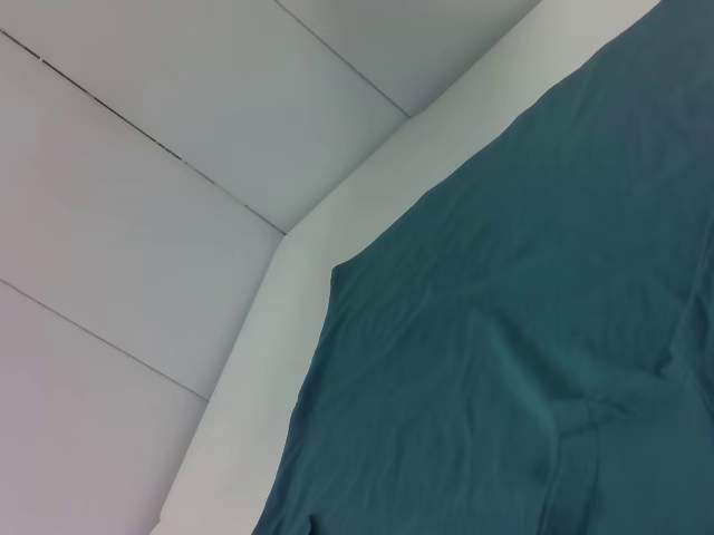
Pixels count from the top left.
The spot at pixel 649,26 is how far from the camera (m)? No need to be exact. 0.60 metres
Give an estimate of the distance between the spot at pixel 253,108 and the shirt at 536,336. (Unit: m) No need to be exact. 0.79 metres
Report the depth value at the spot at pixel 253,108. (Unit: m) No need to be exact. 1.12 metres
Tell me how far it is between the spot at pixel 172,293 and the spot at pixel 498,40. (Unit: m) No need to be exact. 0.66 metres
